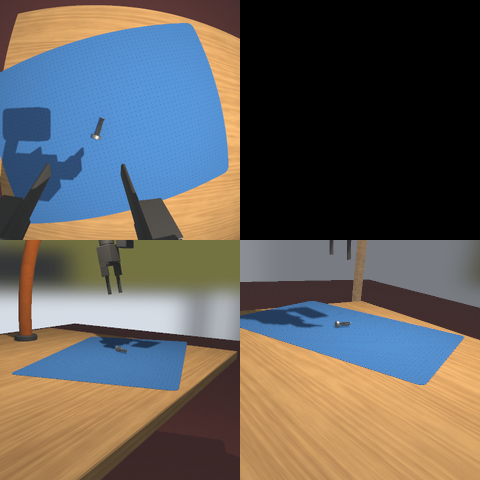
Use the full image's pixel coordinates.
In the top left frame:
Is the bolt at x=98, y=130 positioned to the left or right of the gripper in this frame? Right.
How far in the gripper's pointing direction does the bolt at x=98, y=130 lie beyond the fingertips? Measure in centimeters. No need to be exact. 18 cm.
